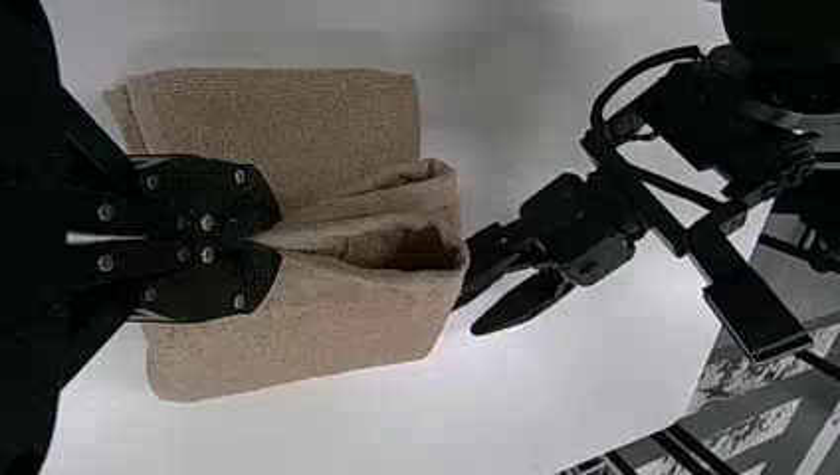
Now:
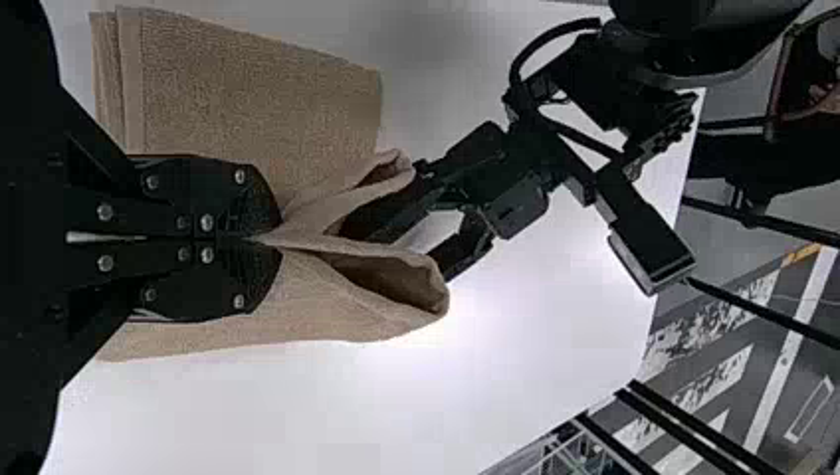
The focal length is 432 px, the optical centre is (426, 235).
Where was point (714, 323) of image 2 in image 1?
[761, 369]
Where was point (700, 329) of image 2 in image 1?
[744, 373]
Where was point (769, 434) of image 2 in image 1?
out of view
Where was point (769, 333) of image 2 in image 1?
[822, 388]
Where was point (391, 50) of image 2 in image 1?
[471, 30]
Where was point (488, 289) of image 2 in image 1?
hidden
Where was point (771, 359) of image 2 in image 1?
[820, 416]
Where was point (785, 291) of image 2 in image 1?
out of view
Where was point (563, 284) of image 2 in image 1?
[619, 310]
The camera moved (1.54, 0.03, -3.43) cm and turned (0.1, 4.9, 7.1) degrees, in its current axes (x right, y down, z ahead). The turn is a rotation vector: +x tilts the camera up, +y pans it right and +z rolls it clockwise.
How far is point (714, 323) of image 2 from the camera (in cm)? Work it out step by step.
Same point in image 1: (761, 369)
Lens distortion: small
With the camera's turn undone = (761, 369) rotated by (-0.1, -4.9, -7.1) degrees = (718, 324)
Shift in x = 718 − 714 = 4 px, too small to triangulate
Estimated depth ≈ 319.5 cm
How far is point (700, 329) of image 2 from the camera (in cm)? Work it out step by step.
Same point in image 1: (744, 373)
Lens distortion: small
With the camera's turn undone = (744, 373) rotated by (-0.1, -4.9, -7.1) degrees = (704, 330)
Shift in x = 704 − 700 = 4 px, too small to triangulate
Estimated depth ≈ 308.5 cm
